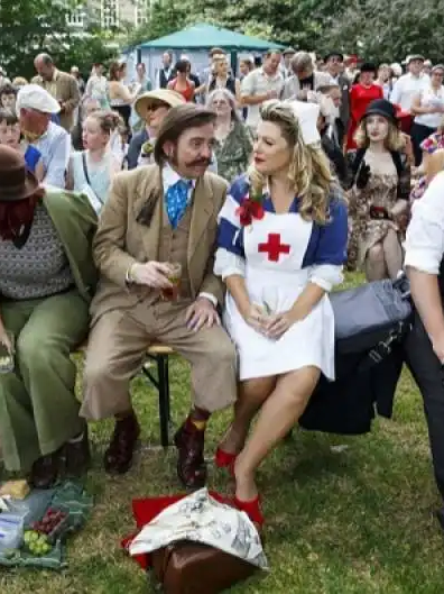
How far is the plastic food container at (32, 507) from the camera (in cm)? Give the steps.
Edge pixels: (10, 511), (55, 490)
Physical size ≈ 20.6 cm
Size in pixels = √((55 − 10)² + (511 − 490)²) = 50 px
Focal length ≈ 680 px
Distance from the camera = focal length × physical size / size in pixels = 680 × 20.6 / 50 = 280.2 cm
